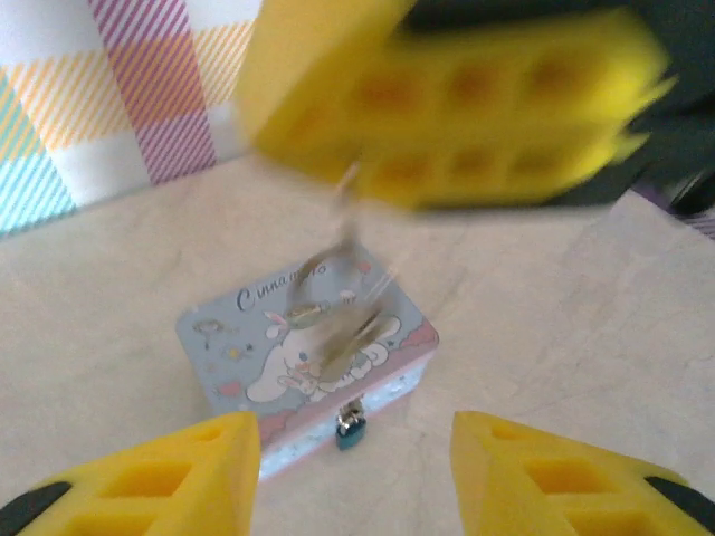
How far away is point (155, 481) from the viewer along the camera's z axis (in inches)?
2.85

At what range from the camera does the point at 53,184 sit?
47.7cm

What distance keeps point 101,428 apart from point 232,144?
1.236 feet

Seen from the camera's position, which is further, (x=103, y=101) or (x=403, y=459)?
(x=103, y=101)

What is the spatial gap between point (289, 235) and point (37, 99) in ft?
0.913

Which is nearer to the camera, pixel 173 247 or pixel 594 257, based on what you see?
pixel 173 247

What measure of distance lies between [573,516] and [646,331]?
48.5 cm

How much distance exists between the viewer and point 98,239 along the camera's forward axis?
482 mm

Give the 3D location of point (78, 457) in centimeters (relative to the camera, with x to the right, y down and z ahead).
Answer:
(-21.1, 14.5, 33.6)

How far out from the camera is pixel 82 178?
0.492m

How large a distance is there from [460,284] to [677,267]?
0.274 meters

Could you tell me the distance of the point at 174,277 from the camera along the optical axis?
45.5cm

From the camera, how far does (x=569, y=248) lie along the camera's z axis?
52.7 centimetres

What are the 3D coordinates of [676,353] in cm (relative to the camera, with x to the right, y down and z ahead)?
(32.9, 8.5, 43.9)

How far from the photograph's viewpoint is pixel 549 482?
73 mm

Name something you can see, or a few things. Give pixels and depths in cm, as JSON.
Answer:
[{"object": "pastel tin box", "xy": [293, 355], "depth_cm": 32.4}, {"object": "tiny dark bluish padlock", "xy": [352, 430], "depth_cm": 33.6}, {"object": "key", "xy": [335, 302], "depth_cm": 35.6}]

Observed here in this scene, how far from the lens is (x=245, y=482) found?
84 millimetres
